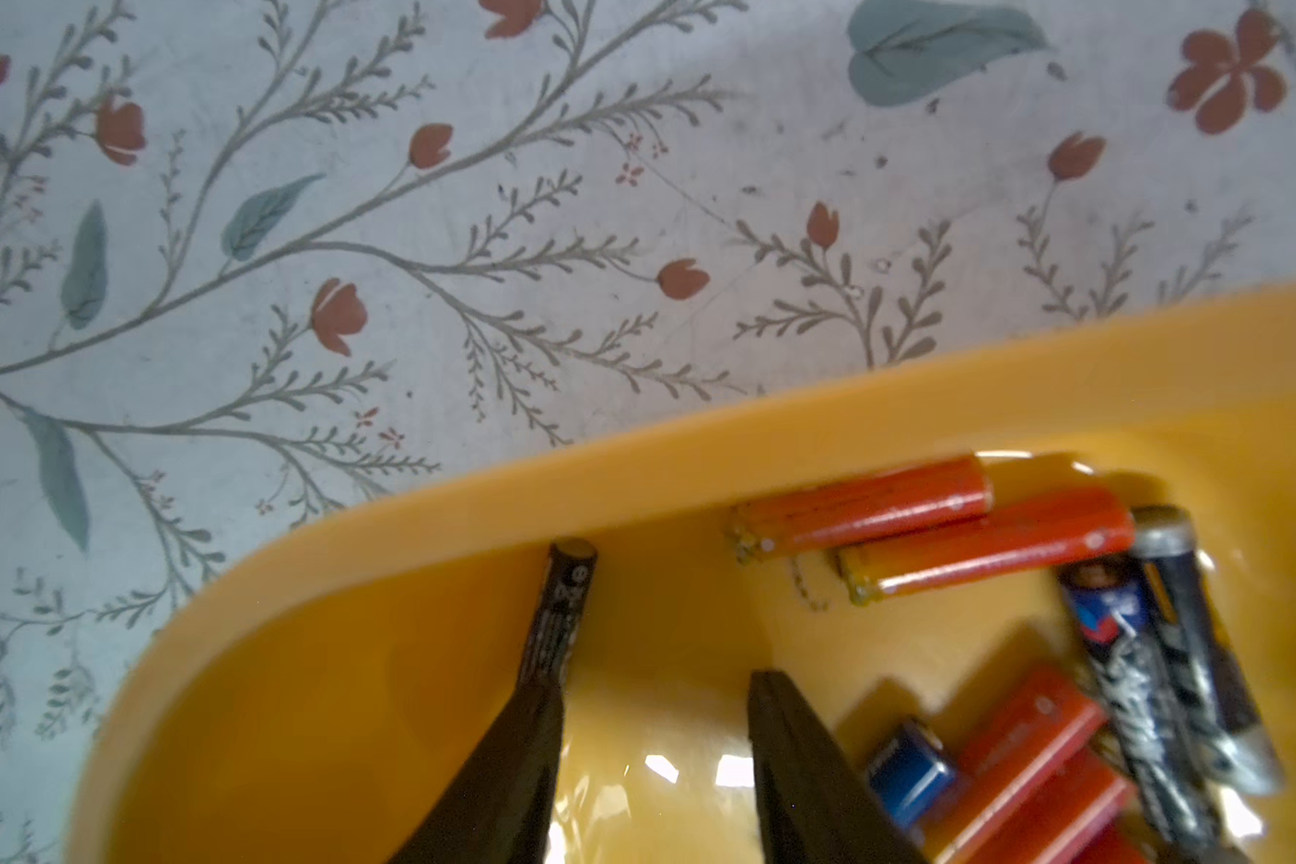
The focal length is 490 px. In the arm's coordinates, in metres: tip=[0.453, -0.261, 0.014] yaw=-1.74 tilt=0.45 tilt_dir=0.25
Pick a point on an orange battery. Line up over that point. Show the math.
Orange battery: pixel (1048, 719)
Going straight down, the gripper lands at: (668, 698)
Error right in the image: about 0.064 m
Error up in the image: about 0.005 m, ignoring height (the point only appears below the landing spot because of the viewpoint)
Image right, in the arm's axes = (cos(yaw), sin(yaw)) = (cos(-1.74), sin(-1.74)) = (-0.168, -0.986)
Image up, in the arm's axes = (-sin(yaw), cos(yaw)) = (0.986, -0.168)
Move = error right * image right + error up * image up = 0.064 * (-0.168, -0.986) + 0.005 * (0.986, -0.168) = (-0.006, -0.064) m
New position = tip + move = (0.453, -0.261) + (-0.006, -0.064) = (0.447, -0.325) m
Distance to move = sqrt((-0.006)^2 + (-0.064)^2) = 0.064 m
Lined up already (within 0.02 m)? 0.064 >= 0.02, so no
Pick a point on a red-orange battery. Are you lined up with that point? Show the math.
Red-orange battery: pixel (1073, 525)
Going straight down, the gripper lands at: (668, 698)
Error right in the image: about 0.067 m
Error up in the image: about 0.035 m
Image right, in the arm's axes = (cos(yaw), sin(yaw)) = (cos(-1.74), sin(-1.74)) = (-0.168, -0.986)
Image up, in the arm's axes = (-sin(yaw), cos(yaw)) = (0.986, -0.168)
Move = error right * image right + error up * image up = 0.067 * (-0.168, -0.986) + 0.035 * (0.986, -0.168) = (0.023, -0.072) m
New position = tip + move = (0.453, -0.261) + (0.023, -0.072) = (0.476, -0.333) m
Distance to move = sqrt(0.023^2 + (-0.072)^2) = 0.076 m
Lined up (within 0.02 m)? 0.076 >= 0.02, so no
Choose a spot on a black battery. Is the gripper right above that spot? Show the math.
Black battery: pixel (1102, 588)
Going straight down, the gripper lands at: (668, 698)
Error right in the image: about 0.072 m
Error up in the image: about 0.025 m
Image right, in the arm's axes = (cos(yaw), sin(yaw)) = (cos(-1.74), sin(-1.74)) = (-0.168, -0.986)
Image up, in the arm's axes = (-sin(yaw), cos(yaw)) = (0.986, -0.168)
Move = error right * image right + error up * image up = 0.072 * (-0.168, -0.986) + 0.025 * (0.986, -0.168) = (0.013, -0.075) m
New position = tip + move = (0.453, -0.261) + (0.013, -0.075) = (0.466, -0.336) m
Distance to move = sqrt(0.013^2 + (-0.075)^2) = 0.076 m
Lined up (within 0.02 m)? 0.076 >= 0.02, so no
